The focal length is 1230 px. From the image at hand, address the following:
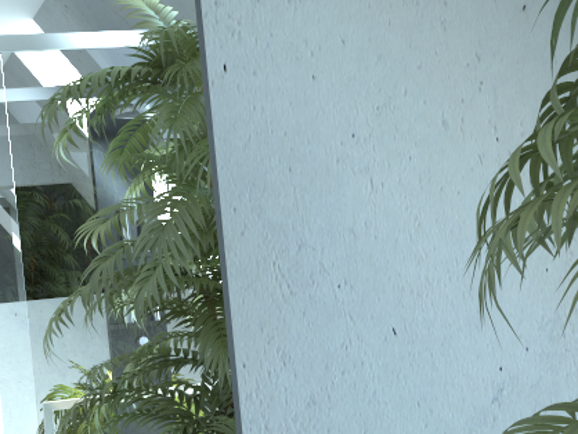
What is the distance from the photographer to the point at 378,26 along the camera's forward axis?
215 cm

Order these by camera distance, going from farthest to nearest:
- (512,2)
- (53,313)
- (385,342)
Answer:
(512,2) > (385,342) > (53,313)

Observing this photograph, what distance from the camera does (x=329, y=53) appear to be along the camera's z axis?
2.12m

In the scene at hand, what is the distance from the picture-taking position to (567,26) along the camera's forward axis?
2.28 meters

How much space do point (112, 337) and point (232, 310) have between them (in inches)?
8.1

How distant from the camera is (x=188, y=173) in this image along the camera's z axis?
2.03 metres

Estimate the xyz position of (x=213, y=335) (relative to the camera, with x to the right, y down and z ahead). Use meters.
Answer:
(-0.12, 0.19, 2.02)

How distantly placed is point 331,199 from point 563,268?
46 centimetres

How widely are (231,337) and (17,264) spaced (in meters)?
0.37

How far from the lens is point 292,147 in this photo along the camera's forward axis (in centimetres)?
208

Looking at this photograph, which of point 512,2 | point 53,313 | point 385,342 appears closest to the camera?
point 53,313

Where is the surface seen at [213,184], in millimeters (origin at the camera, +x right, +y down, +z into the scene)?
(-125, -54, 2040)

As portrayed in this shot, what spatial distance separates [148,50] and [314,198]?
37 centimetres

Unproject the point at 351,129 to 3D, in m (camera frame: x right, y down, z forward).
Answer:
(0.10, -0.15, 2.12)

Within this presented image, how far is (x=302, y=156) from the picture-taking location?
2.08 meters

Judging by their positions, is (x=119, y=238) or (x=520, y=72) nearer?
(x=119, y=238)

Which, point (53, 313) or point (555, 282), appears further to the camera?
point (555, 282)

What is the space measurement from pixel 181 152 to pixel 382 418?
1.85 ft

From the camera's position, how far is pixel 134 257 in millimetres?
1983

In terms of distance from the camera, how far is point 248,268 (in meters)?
2.03

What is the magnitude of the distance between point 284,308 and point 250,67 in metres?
0.40

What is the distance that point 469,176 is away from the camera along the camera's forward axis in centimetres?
219

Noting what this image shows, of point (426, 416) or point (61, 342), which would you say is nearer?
point (61, 342)
